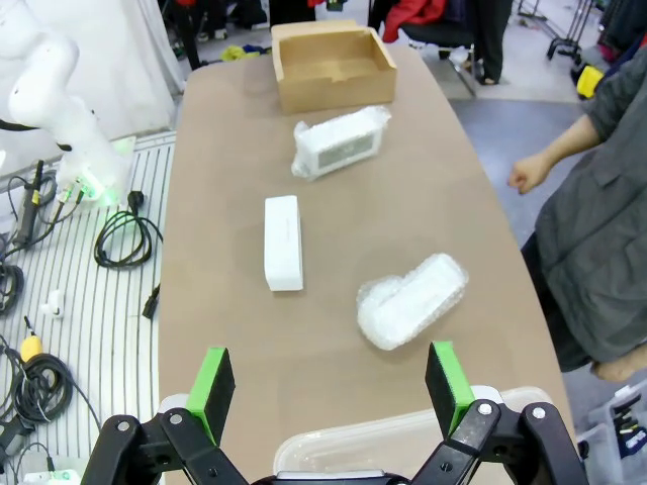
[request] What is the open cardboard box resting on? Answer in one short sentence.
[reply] The open cardboard box is resting on the brown table.
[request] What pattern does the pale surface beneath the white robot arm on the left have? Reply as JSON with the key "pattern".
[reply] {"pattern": "parallel lines"}
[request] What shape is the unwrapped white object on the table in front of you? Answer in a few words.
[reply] A long rectangular block
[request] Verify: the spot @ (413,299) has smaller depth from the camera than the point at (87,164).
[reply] yes
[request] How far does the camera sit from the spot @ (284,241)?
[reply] 50.6cm
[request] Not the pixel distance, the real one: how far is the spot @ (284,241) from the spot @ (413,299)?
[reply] 19.0cm
